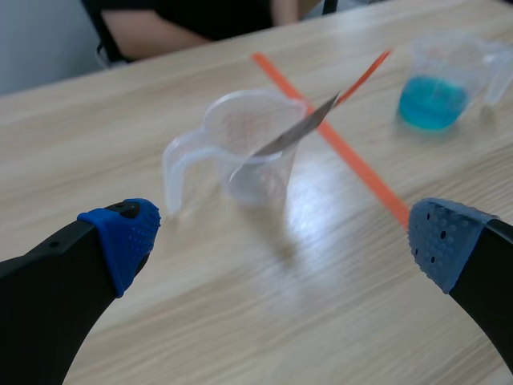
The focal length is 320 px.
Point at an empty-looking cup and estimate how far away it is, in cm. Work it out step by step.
Pixel: (244, 119)
Endpoints: (230, 94), (241, 202)
Size in the image = √((241 − 230)² + (202 − 94)²) = 109 px
True size ≈ 11.0 cm
Depth = focal length × true size ÷ size in the image = 320 × 11.0 ÷ 109 = 32.3 cm
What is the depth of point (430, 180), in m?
0.357
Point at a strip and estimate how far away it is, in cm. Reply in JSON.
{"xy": [369, 176], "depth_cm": 35.9}
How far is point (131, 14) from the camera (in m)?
0.575
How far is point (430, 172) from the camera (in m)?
0.364
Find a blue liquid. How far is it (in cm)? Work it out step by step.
Pixel: (431, 103)
Endpoints: (402, 92), (459, 114)
Size in the image = √((459 − 402)² + (114 − 92)²) = 61 px
True size ≈ 7.3 cm
Depth = focal length × true size ÷ size in the image = 320 × 7.3 ÷ 61 = 38.3 cm
